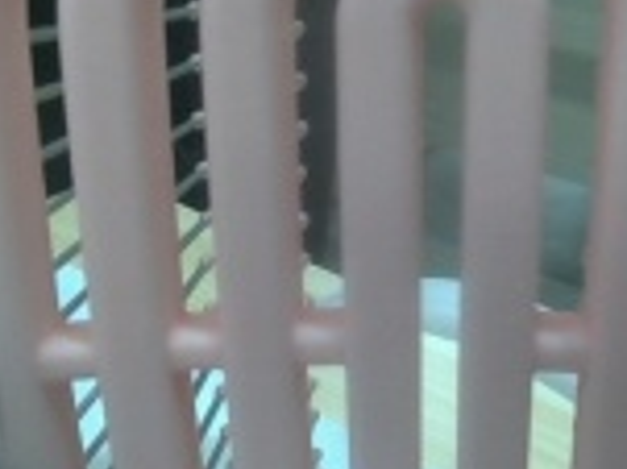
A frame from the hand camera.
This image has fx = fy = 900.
Input: Estimate how far from the lens the surface at x=242, y=251 is. Give it in cm. No need to be exact.
Output: 6
Input: Find out if the surface at x=110, y=93 is farther than 3.8 cm from the camera
Yes or no?
Output: Yes.
Input: Give the depth of the surface at x=400, y=60 relative to the camera. Give it in cm. No need to be exact.
Output: 6
Input: Tell me the distance from the viewpoint to the surface at x=280, y=421. Give it in cm. No need to be exact.
Output: 7
